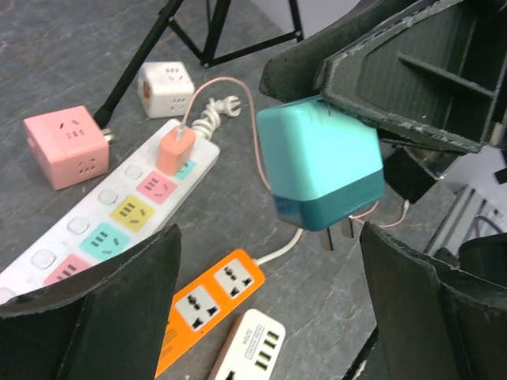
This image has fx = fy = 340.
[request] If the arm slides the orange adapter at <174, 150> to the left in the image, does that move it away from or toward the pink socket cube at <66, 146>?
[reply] toward
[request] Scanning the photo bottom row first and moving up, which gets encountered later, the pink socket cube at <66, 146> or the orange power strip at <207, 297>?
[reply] the pink socket cube
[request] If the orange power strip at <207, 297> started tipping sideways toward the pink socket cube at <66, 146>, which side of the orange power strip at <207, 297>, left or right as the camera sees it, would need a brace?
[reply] left
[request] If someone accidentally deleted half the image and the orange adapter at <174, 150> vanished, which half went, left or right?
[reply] left
